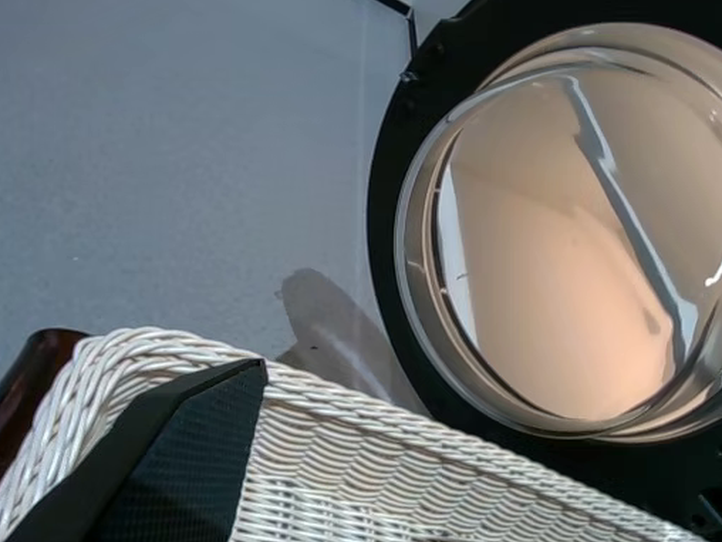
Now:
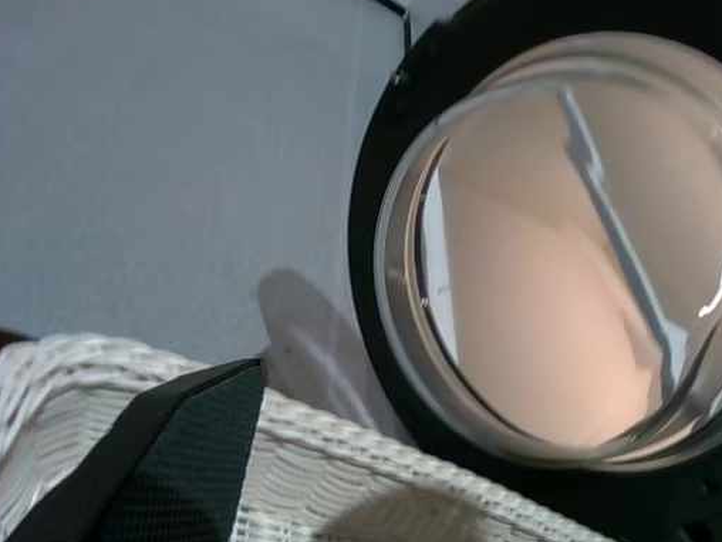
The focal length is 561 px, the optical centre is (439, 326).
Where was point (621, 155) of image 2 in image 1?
[625, 140]
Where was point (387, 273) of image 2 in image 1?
[407, 265]
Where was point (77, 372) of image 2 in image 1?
[140, 361]
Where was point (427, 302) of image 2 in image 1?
[445, 291]
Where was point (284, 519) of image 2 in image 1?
[325, 494]
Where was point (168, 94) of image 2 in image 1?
[185, 106]
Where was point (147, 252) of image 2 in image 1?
[174, 259]
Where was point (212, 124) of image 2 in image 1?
[228, 132]
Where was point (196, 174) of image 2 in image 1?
[216, 181]
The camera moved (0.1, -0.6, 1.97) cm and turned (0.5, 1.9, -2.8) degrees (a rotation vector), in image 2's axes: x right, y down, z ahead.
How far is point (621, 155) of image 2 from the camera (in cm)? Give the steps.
In image 1: (625, 140)
Lens distortion: small
With the camera's turn undone = (625, 140) rotated by (-0.5, -1.9, 2.8) degrees = (613, 156)
Shift in x = 613 − 621 = -8 px, too small to triangulate
Depth by eye ≈ 31.7 cm
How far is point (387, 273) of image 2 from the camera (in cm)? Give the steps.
In image 1: (407, 265)
Lens distortion: small
With the camera's turn undone = (407, 265) rotated by (-0.5, -1.9, 2.8) degrees = (391, 268)
Shift in y = 268 − 273 = -5 px, too small to triangulate
Depth by eye ≈ 38.8 cm
